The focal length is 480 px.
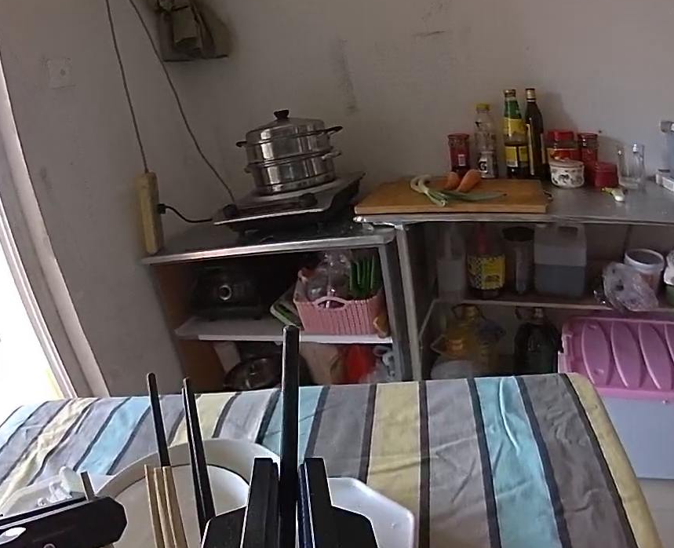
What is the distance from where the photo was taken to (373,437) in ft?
1.37

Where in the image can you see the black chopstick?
(288, 454)

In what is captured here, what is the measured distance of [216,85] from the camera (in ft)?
5.12

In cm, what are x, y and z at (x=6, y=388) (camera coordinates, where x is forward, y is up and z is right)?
(220.4, -58.4, -185.2)

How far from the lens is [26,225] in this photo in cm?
104.8

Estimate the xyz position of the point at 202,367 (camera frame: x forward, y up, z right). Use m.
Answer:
(1.527, -0.304, -0.443)

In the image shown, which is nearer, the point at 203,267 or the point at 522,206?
the point at 522,206

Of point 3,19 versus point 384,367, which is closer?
point 3,19

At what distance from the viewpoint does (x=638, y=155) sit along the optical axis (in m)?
1.11

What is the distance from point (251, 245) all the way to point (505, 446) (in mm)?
902

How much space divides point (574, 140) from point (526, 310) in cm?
53.6

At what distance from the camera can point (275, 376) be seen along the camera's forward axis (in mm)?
1465

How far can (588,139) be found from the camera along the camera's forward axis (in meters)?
1.22

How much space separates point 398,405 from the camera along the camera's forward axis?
0.46 m

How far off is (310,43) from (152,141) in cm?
58.3

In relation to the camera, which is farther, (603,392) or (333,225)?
(333,225)

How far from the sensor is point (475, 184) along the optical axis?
117.8 centimetres

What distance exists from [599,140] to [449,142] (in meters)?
0.46
